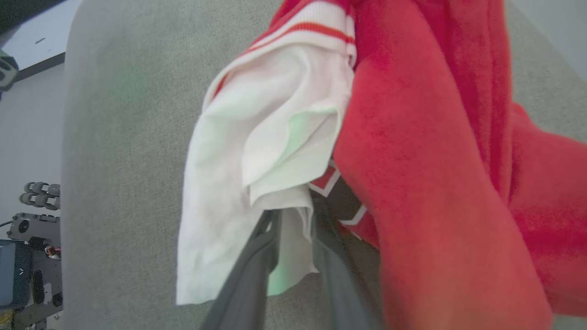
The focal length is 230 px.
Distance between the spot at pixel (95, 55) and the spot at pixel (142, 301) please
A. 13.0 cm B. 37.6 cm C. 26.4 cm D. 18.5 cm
C
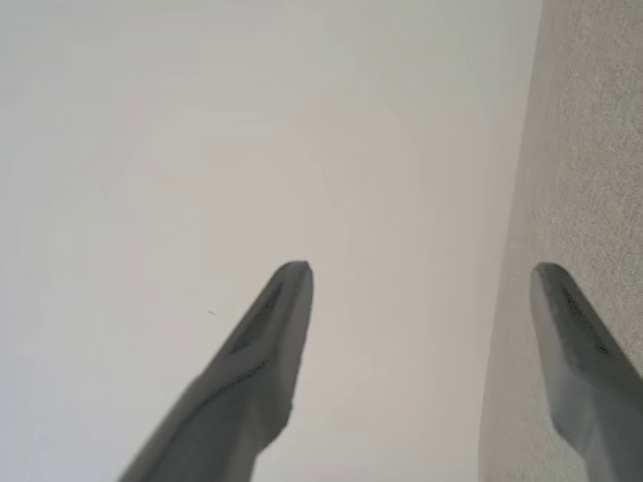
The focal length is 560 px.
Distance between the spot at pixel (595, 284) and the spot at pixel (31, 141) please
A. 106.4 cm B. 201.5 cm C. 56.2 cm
C
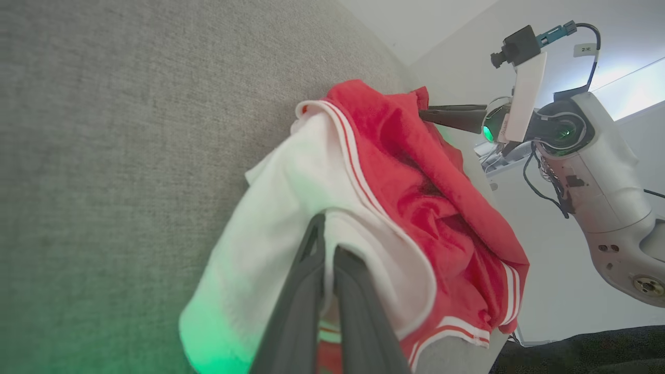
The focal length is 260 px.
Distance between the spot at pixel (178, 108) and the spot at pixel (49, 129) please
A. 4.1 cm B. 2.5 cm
A
